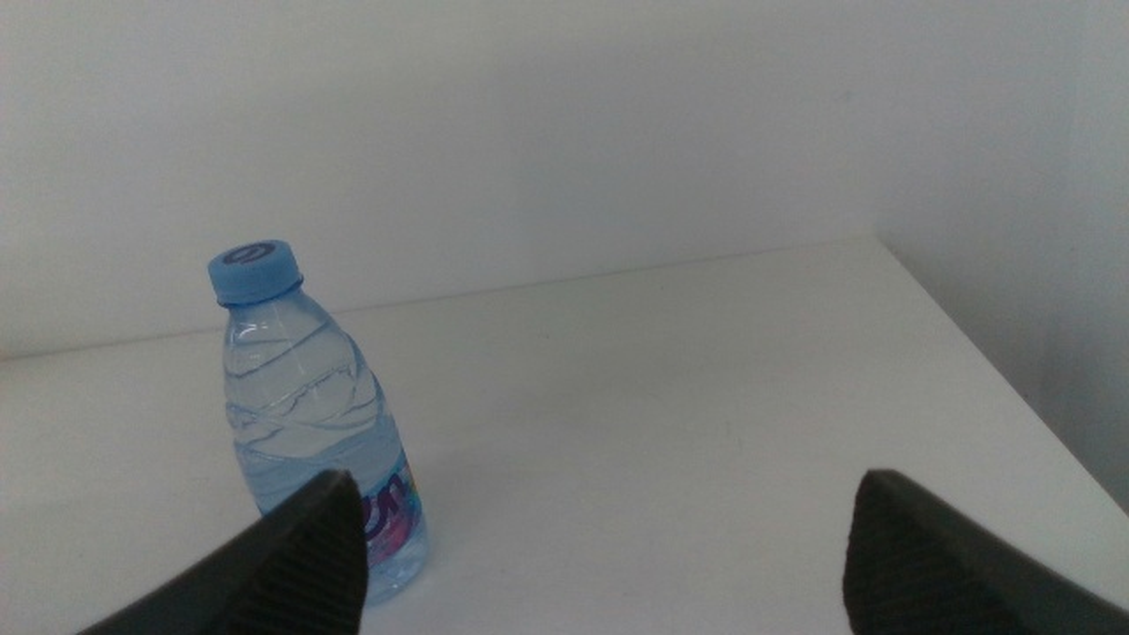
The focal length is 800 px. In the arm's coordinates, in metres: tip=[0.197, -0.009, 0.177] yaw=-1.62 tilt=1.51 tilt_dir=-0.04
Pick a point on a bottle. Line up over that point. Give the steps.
Bottle: pixel (311, 422)
Going straight down, the gripper lands: below the image
Offset right in the image ≈ -0.119 m
Offset up in the image ≈ 0.175 m
Image right, in the arm's axes = (cos(yaw), sin(yaw)) = (cos(-1.62), sin(-1.62)) = (-0.049, -0.999)
Image up, in the arm's axes = (-sin(yaw), cos(yaw)) = (0.999, -0.049)
Move = offset right × image right + offset up × image up = -0.119 × (-0.049, -0.999) + 0.175 × (0.999, -0.049) = (0.181, 0.110) m
Target = tip + move = (0.197, -0.009) + (0.181, 0.110) = (0.378, 0.101) m
Length of the move = √(0.181² + 0.110²) = 0.212 m
Already lined up (within 0.02 m)? 0.212 ≥ 0.02, so no
